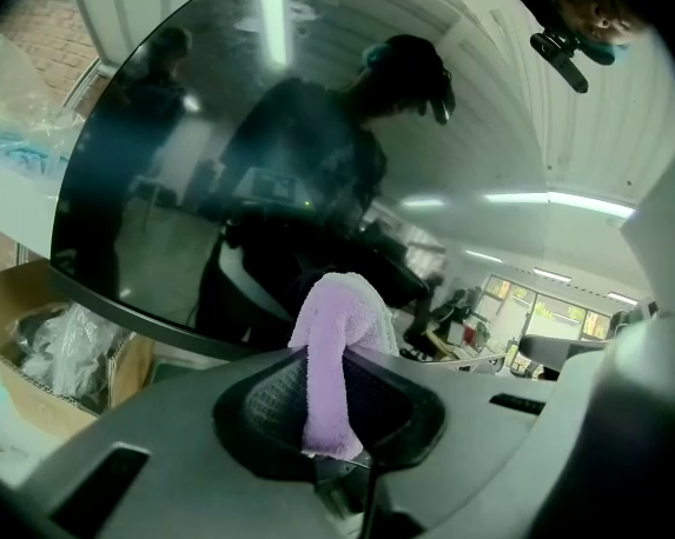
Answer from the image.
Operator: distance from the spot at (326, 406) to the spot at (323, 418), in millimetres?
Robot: 8 mm.
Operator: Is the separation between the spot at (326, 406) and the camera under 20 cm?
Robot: Yes.
